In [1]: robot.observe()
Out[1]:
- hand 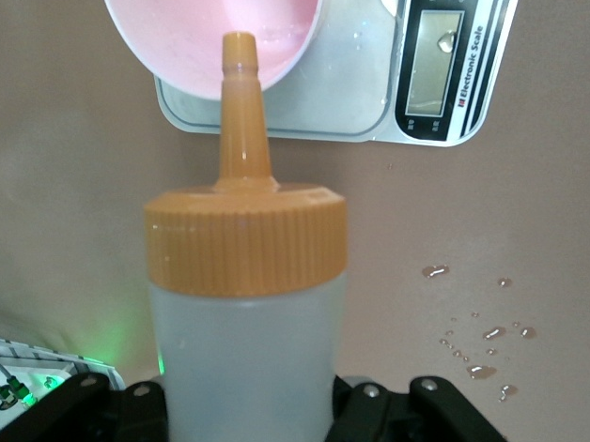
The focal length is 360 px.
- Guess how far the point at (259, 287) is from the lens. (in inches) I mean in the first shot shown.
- approx. 3.6 inches
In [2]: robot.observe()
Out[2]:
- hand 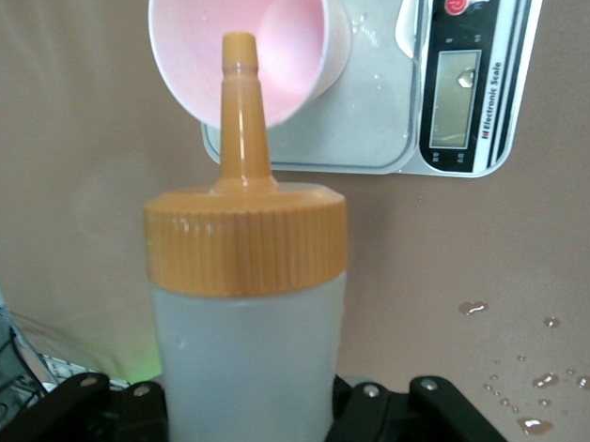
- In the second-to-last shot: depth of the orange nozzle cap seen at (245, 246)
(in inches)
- approx. 3.5 inches
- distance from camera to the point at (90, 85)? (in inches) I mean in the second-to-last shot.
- approx. 11.0 inches
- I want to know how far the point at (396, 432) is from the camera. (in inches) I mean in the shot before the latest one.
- approx. 3.7 inches
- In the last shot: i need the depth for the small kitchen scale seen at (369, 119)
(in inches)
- approx. 8.6 inches
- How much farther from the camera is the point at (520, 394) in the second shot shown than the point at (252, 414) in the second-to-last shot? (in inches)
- 7.9 inches
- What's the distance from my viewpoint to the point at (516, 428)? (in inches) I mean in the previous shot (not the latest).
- approx. 14.1 inches
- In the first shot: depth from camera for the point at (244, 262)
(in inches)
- approx. 3.5 inches
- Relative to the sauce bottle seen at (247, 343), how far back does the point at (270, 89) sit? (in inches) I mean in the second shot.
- approx. 5.1 inches
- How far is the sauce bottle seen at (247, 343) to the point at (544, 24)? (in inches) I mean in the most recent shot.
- approx. 9.2 inches
